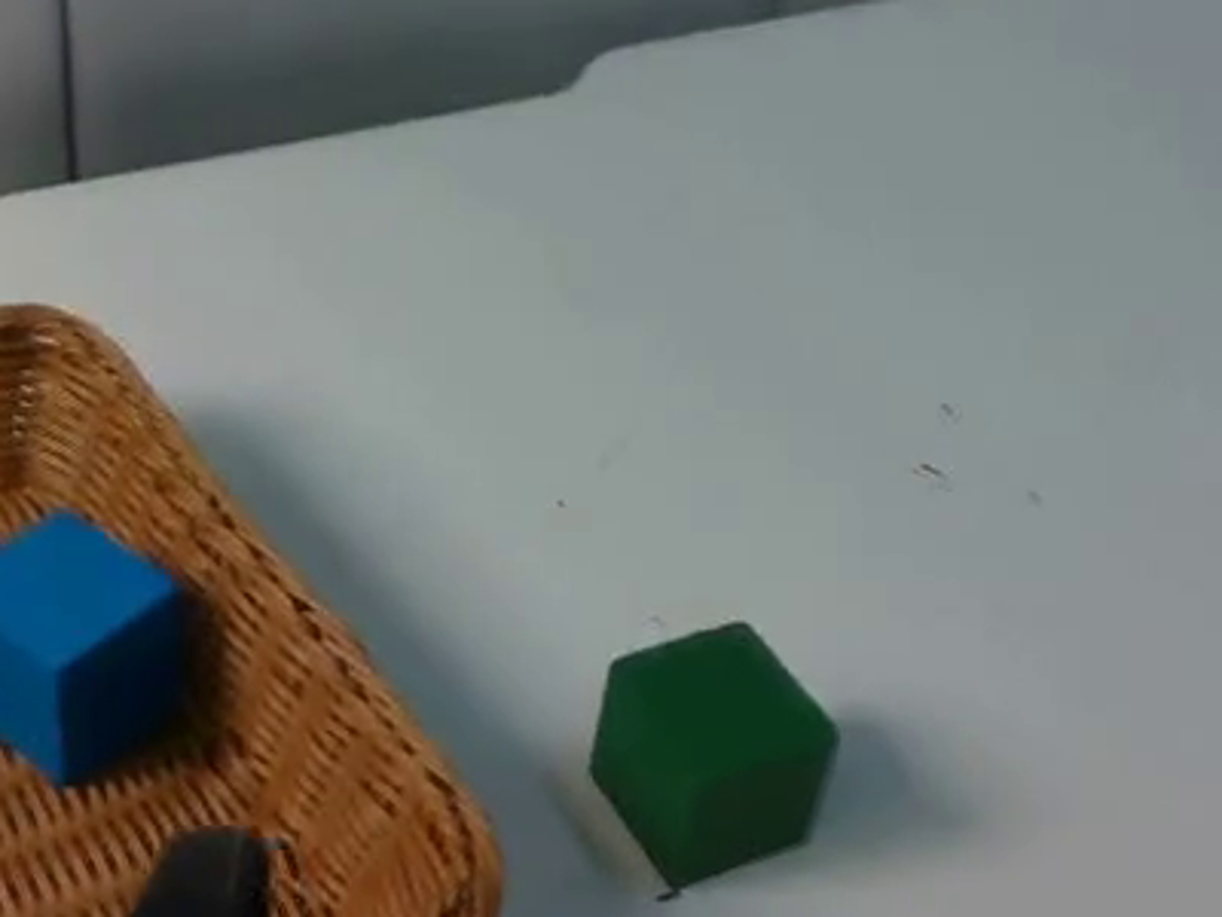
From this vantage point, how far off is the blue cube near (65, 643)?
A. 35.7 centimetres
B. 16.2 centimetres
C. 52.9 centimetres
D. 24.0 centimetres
C
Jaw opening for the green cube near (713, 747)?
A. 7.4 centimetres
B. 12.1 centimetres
A
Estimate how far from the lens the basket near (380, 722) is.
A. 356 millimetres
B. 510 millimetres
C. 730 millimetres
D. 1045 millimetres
B
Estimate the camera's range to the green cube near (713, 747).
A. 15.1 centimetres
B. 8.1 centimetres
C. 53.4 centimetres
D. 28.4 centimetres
C
